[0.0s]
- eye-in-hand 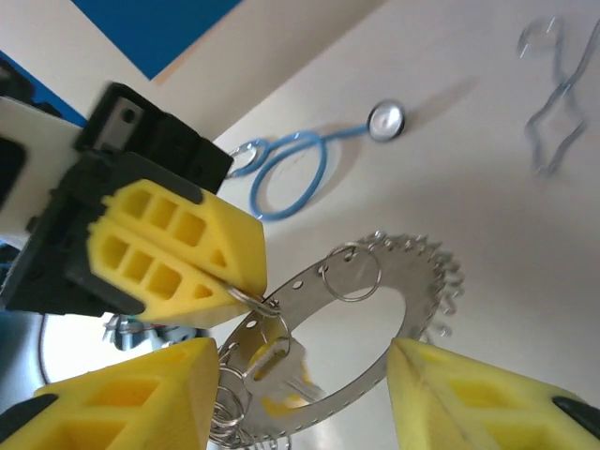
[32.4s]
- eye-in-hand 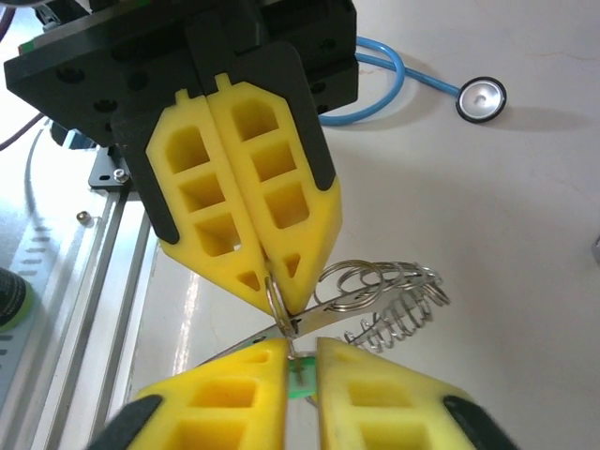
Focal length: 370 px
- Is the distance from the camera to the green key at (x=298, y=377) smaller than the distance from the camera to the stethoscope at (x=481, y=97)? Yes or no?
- Yes
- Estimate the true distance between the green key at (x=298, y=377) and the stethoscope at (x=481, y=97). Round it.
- 14 inches
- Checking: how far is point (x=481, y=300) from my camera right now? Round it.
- 11 inches
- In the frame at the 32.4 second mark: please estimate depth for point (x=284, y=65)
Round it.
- 4 inches
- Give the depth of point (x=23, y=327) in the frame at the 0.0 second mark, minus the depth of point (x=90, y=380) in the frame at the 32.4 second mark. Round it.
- 15 inches
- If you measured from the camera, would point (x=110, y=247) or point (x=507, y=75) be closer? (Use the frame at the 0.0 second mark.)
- Point (x=110, y=247)
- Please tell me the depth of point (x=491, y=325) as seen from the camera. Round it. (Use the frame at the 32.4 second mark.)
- 11 inches
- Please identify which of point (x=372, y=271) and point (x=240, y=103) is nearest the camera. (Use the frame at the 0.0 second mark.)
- Point (x=372, y=271)
